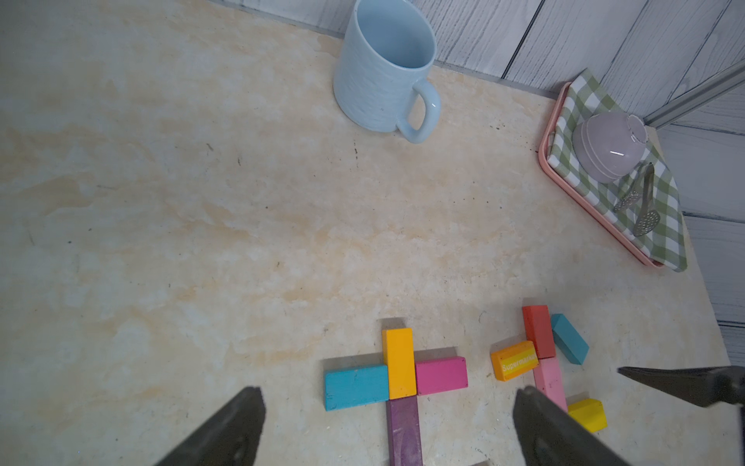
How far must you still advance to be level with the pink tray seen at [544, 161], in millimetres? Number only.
356
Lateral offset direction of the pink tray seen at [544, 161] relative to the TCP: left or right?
right
